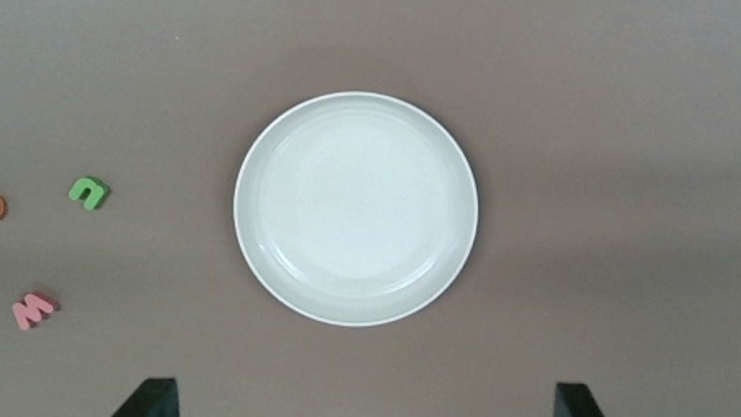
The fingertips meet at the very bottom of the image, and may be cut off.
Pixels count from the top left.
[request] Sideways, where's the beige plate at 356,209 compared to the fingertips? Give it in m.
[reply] To be in line with the beige plate at 356,209, the fingertips should slide 0.034 m to the left.
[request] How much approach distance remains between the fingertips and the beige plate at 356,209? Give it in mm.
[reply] Moving straight along its axis, the tool tip reaches the level of the beige plate at 356,209 after 378 mm.
